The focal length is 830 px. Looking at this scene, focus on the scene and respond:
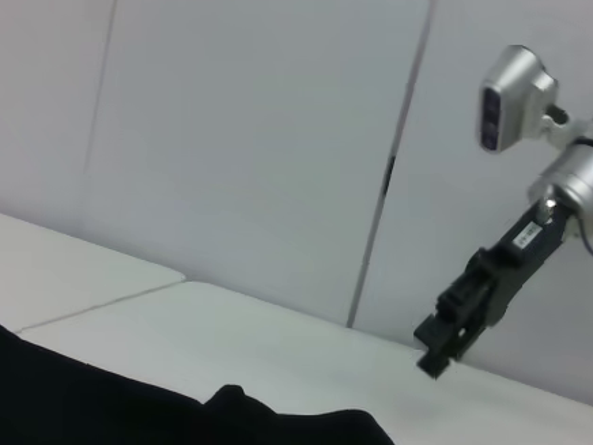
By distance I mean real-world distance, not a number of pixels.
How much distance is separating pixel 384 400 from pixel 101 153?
1.592 ft

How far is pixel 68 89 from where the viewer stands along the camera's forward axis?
3.296 feet

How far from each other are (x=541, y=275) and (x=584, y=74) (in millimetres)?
202

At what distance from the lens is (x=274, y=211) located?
0.94m

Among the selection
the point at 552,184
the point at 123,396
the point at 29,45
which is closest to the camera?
the point at 123,396

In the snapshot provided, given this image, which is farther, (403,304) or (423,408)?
(403,304)

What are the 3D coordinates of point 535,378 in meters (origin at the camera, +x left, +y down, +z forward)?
(-0.245, 0.162, 0.868)

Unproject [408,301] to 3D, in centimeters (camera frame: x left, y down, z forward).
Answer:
(-12.1, 8.6, 90.4)

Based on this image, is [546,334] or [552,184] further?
[546,334]

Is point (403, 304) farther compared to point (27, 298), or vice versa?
point (403, 304)

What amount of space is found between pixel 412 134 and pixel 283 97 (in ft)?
0.49

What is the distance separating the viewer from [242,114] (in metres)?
0.94

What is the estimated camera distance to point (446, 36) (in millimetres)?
866

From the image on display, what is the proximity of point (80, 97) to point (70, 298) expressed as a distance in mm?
315

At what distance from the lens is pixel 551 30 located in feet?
2.74

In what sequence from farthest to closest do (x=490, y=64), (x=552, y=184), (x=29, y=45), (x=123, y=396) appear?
1. (x=29, y=45)
2. (x=490, y=64)
3. (x=552, y=184)
4. (x=123, y=396)

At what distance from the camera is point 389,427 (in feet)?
2.15

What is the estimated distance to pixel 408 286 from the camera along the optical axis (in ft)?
2.96

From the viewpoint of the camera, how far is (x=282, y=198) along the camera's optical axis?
93.6cm

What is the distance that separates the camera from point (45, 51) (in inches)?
39.70

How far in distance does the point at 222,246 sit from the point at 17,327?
0.33 m

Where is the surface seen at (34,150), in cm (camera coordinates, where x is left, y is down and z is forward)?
(32.8, -9.1, 102.9)

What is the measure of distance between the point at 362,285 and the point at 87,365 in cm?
38.4
